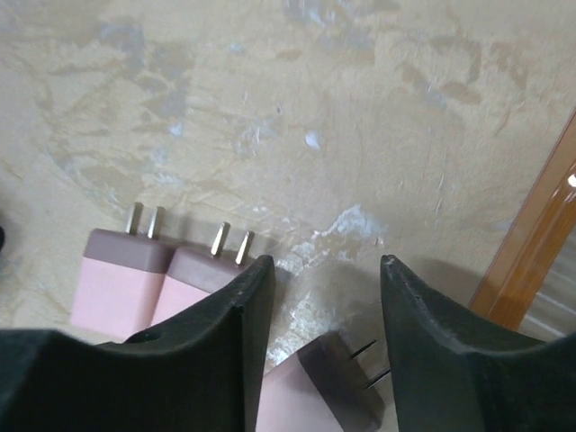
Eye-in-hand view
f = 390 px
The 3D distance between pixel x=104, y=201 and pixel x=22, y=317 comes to 0.08 meters.
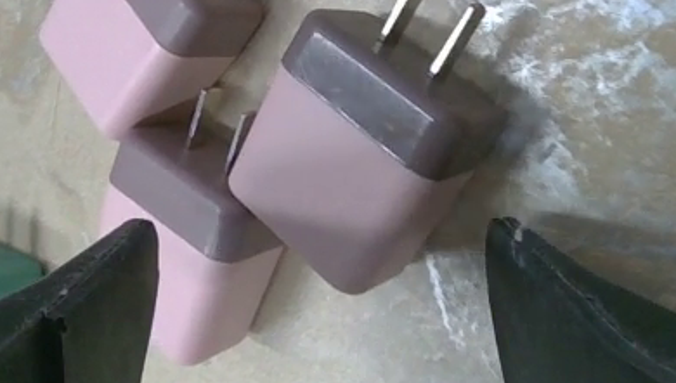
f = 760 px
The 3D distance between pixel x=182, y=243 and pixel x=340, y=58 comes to 0.06 meters.
